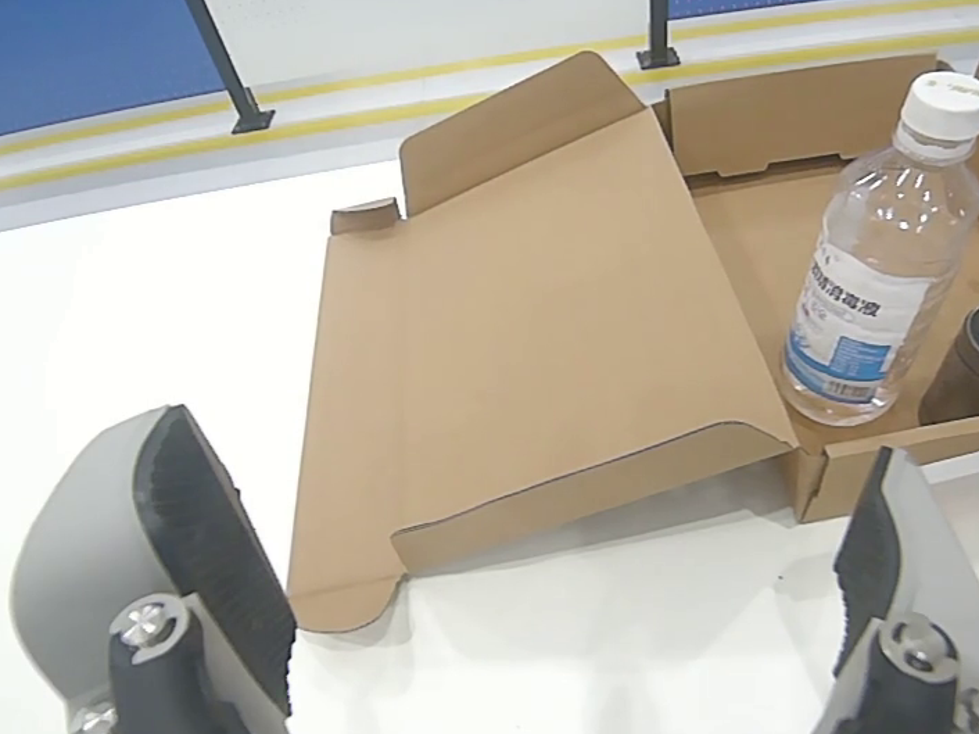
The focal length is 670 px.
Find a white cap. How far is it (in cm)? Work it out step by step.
Pixel: (945, 110)
Endpoints: (927, 160), (959, 74)
Apparent size = sqrt((959 - 927)^2 + (160 - 74)^2) = 92 px
True size ≈ 3.3 cm
Depth = focal length * true size / apparent size = 670 * 3.3 / 92 = 24.0 cm
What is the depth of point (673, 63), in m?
2.235
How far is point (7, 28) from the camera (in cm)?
209.0
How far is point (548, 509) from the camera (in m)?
0.306
